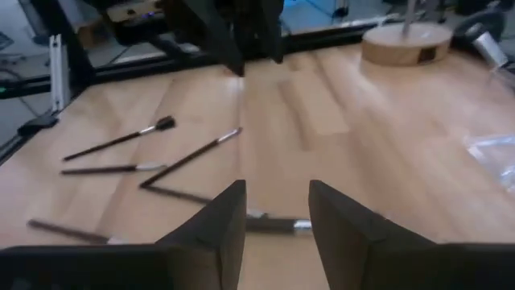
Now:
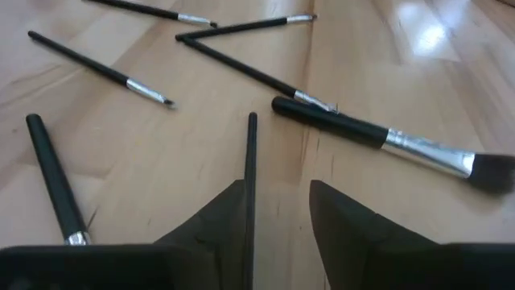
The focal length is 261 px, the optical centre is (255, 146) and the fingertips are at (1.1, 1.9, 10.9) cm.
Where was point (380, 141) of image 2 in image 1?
[292, 229]
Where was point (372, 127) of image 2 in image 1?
[284, 221]
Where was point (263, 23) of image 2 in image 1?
[200, 151]
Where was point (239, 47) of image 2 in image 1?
[185, 178]
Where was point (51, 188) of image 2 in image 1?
out of view
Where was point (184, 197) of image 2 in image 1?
out of view
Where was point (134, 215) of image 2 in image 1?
out of view
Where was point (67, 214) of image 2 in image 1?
out of view
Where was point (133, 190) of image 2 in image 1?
out of view
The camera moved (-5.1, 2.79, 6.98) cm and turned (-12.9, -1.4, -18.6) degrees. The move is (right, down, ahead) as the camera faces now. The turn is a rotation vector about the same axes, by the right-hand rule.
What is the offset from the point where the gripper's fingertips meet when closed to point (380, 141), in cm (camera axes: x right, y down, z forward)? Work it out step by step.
In image 1: (292, 229)
Lens distortion: small
With the camera's turn undone = (292, 229) rotated by (12.9, 1.4, 18.6) degrees = (279, 177)
Shift in x = 279 - 380 = -101 px
Pixels from centre = 279 - 255 = 24 px
Depth = (focal length * move right - pixels from centre * move ahead) / shift = (261 * (-5.1) - 24 * 6.98) / (-101) = (-1331.1 - 167.52) / (-101) = -1498.62 / (-101) = 14.8 cm
Right of the camera = (x - centre x) * depth / focal length = (380 - 255) * 14.8 / 261 = 7.1 cm
Down from the camera = (y - centre y) * depth / focal length = (141 - 146) * 14.8 / 261 = -0.3 cm
Offset = (right, down, depth) - fingertips = (7.1, -0.3, 14.8) - (1.1, 1.9, 10.9) = (6.0, -2.2, 3.9) cm
If I closed now, would that point be between the fingertips? no
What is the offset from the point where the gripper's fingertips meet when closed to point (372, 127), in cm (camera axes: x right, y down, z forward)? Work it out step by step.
In image 1: (284, 221)
Lens distortion: small
With the camera's turn undone = (284, 221) rotated by (12.9, 1.4, 18.6) degrees = (274, 167)
Shift in x = 274 - 372 = -98 px
Pixels from centre = 274 - 255 = 19 px
Depth = (focal length * move right - pixels from centre * move ahead) / shift = (261 * (-5.1) - 19 * 6.98) / (-98) = (-1331.1 - 132.62) / (-98) = -1463.72 / (-98) = 14.9 cm
Right of the camera = (x - centre x) * depth / focal length = (372 - 255) * 14.9 / 261 = 6.7 cm
Down from the camera = (y - centre y) * depth / focal length = (127 - 146) * 14.9 / 261 = -1.1 cm
Offset = (right, down, depth) - fingertips = (6.7, -1.1, 14.9) - (1.1, 1.9, 10.9) = (5.6, -3.0, 4.0) cm
If I closed now, would that point be between the fingertips? no
